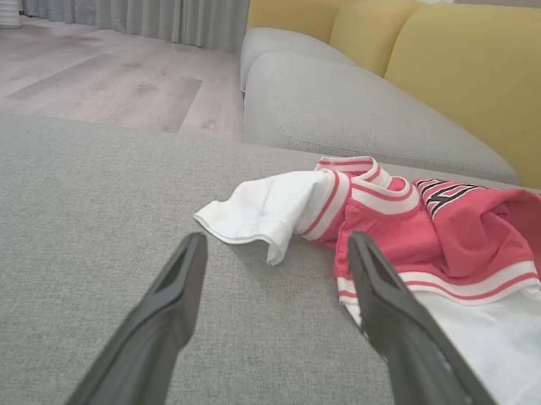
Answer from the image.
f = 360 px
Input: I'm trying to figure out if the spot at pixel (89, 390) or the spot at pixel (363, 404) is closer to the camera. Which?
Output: the spot at pixel (89, 390)
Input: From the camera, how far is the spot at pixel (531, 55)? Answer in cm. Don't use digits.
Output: eighty-one centimetres
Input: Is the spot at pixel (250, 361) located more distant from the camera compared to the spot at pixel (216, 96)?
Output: nope
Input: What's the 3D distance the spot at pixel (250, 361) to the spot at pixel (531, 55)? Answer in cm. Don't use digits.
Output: ninety-nine centimetres
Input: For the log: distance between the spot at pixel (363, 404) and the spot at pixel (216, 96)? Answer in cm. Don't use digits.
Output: two hundred two centimetres
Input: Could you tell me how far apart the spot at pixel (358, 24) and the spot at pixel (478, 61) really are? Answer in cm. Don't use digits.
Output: one hundred twenty-two centimetres
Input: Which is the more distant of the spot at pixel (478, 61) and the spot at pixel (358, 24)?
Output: the spot at pixel (358, 24)
